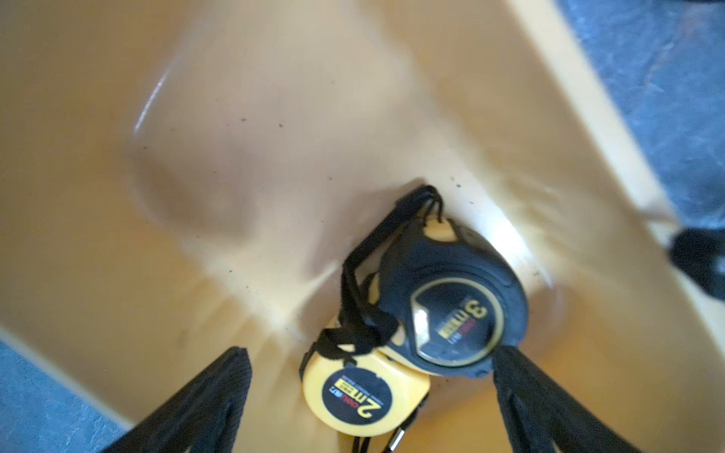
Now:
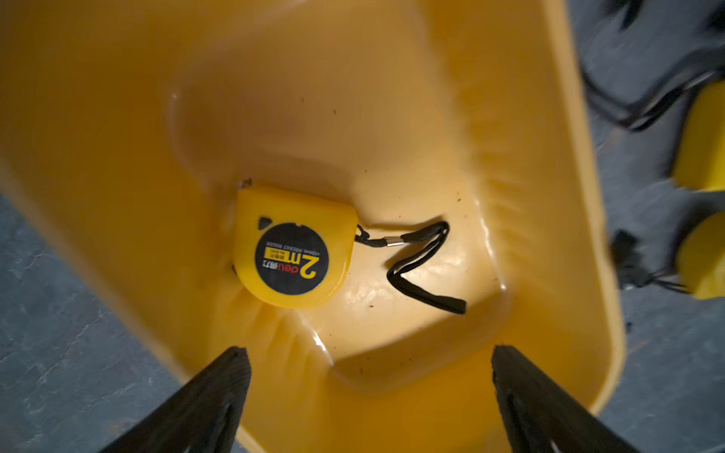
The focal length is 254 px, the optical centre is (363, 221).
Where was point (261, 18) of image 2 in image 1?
[173, 57]
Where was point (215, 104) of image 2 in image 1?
[165, 161]
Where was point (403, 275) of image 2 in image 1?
hidden
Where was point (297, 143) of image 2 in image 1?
[251, 174]
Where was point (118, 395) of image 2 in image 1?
hidden
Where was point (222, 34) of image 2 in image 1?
[145, 89]
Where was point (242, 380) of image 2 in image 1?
on the gripper
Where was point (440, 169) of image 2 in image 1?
[422, 151]
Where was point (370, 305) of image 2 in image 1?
hidden
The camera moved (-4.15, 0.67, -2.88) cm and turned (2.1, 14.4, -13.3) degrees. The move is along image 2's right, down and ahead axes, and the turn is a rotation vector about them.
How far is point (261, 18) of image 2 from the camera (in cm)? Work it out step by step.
Same point in image 1: (173, 57)
Lens distortion: small, but non-square pixels can throw off triangulation
Depth by eye ≈ 11.8 cm
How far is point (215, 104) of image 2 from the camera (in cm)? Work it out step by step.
Same point in image 1: (165, 161)
Lens distortion: small, but non-square pixels can throw off triangulation
Depth by eye ≈ 12.7 cm
